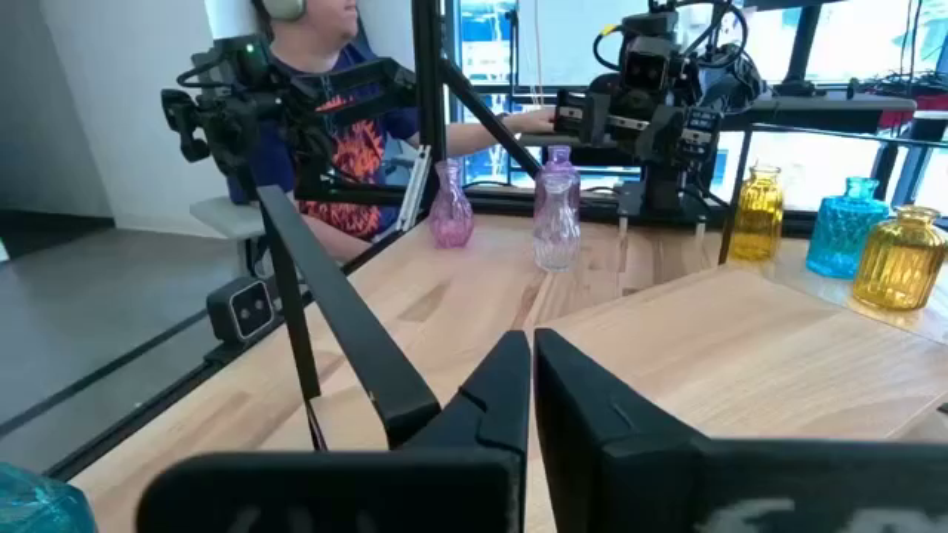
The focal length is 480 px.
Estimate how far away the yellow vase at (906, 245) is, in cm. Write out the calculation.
True span ~ 10.1 cm
Edges: (886, 307), (919, 207)
Apparent span = sqrt((919 - 886)**2 + (307 - 207)**2) = 105 px
Distance = focal length * true span / apparent span = 480 * 10.1 / 105 = 46.2 cm
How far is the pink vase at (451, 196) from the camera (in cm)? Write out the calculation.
True span ~ 11.3 cm
Edges: (451, 160), (451, 246)
Apparent span = 246 - 160 = 86 px
Distance = focal length * true span / apparent span = 480 * 11.3 / 86 = 63.1 cm
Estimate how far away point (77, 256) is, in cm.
307.4
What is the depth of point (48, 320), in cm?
231.1
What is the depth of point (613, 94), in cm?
55.7
